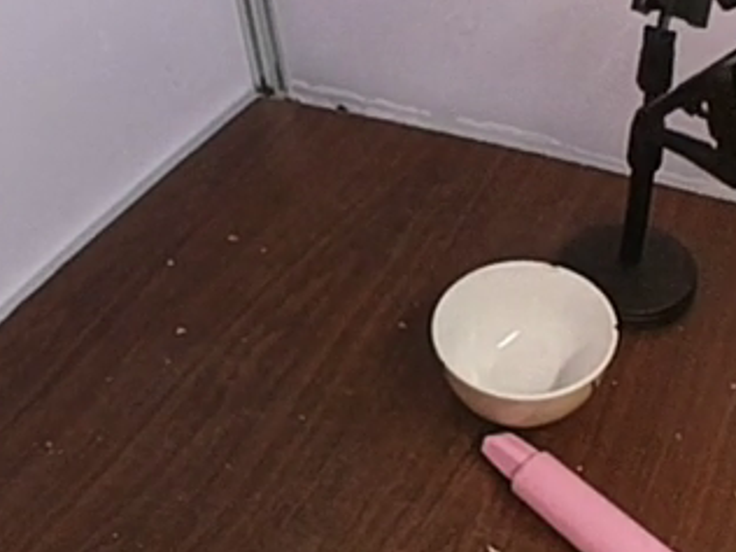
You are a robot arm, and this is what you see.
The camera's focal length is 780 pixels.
Of the two, the point at <602, 327> and the point at <215, 38>, which one is farther back?

The point at <215, 38>.

Range to the point at <50, 546>?

I'd say 0.47 metres.

distance the point at <602, 327> and the point at <203, 213>

It comes to 0.39 metres.

Camera distance of the point at <373, 138>?

Roughly 0.78 metres.

